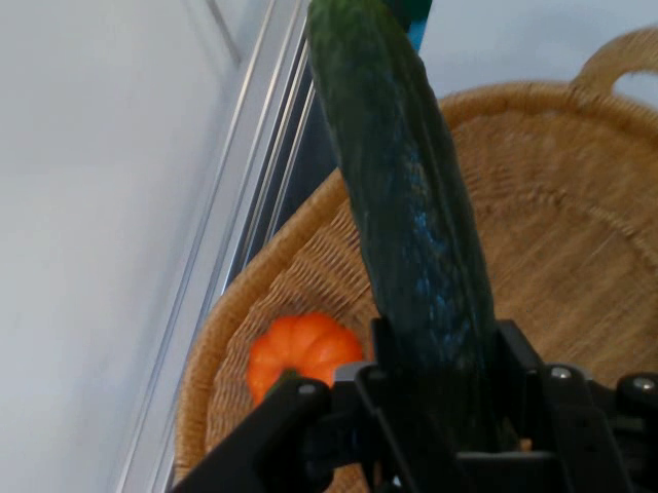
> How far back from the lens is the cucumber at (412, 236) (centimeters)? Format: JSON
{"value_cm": 15.9}
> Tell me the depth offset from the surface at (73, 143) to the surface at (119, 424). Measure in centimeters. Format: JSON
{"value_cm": 8.7}
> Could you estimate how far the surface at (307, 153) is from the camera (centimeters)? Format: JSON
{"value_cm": 55.2}
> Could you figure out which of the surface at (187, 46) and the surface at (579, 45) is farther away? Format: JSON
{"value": "surface at (187, 46)"}
